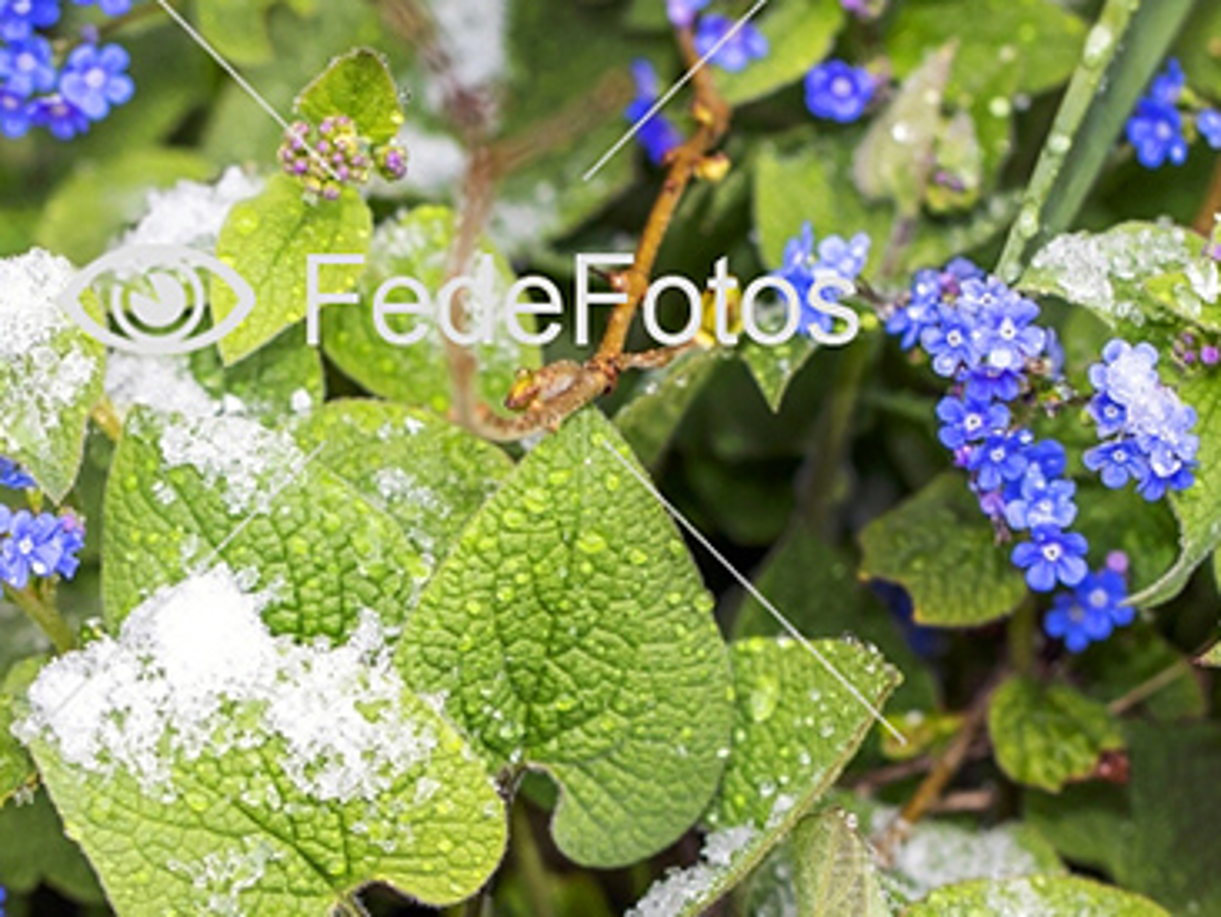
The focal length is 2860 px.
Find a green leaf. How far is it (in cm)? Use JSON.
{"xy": [582, 645], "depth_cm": 30.2}
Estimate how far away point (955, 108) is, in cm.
35.8
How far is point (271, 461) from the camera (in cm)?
29.8
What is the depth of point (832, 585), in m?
0.343
